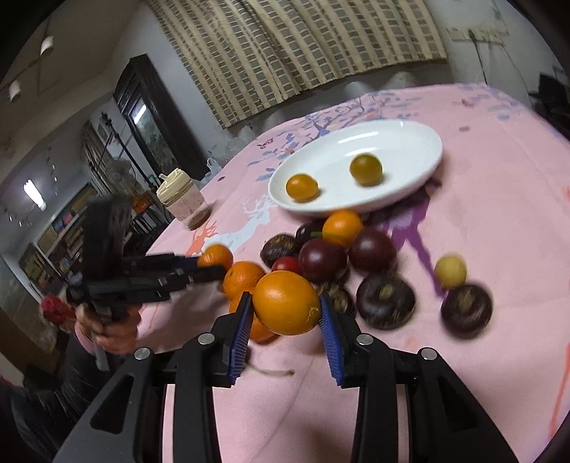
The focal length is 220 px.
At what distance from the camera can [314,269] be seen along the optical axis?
167mm

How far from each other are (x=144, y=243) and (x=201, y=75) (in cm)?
267.8

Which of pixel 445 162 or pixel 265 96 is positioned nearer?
pixel 445 162

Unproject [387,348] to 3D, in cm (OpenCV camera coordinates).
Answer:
(3.7, 3.9, 6.8)

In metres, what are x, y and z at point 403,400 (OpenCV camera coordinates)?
(0.068, 0.091, 0.089)

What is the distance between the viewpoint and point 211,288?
0.26 meters

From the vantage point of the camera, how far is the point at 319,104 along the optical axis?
1.04 metres

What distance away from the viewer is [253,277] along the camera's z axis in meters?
0.19

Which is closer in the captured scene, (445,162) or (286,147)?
(445,162)

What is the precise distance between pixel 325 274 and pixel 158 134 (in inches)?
72.18

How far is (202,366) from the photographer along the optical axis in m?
0.06

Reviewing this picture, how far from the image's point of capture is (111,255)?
155mm

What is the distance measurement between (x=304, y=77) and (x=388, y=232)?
1.00m

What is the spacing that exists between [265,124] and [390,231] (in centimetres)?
133.0

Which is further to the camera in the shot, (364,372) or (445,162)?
(445,162)

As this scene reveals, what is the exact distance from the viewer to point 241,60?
85.6cm

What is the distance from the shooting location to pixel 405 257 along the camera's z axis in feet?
0.54
